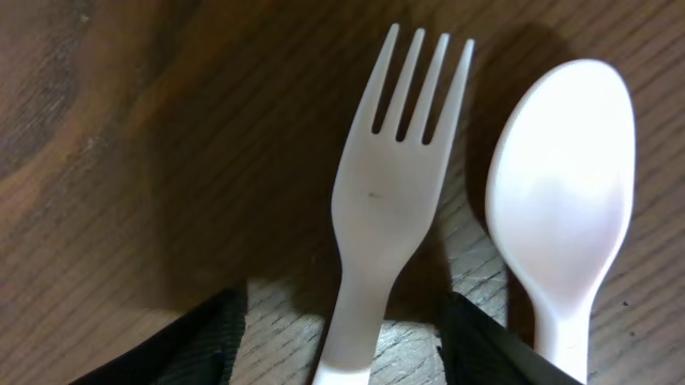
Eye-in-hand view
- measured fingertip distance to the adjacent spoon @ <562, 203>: 0.063 metres
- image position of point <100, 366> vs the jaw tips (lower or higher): lower
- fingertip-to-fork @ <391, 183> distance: 0.040 metres
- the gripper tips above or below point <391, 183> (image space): below
